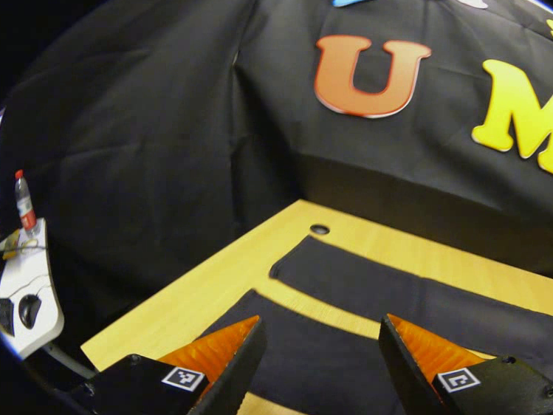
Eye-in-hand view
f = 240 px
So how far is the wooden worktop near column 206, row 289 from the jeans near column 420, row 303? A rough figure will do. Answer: about 378 mm
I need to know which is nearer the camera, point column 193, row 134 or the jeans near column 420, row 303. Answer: the jeans near column 420, row 303
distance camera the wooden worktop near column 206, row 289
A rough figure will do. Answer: about 365 mm
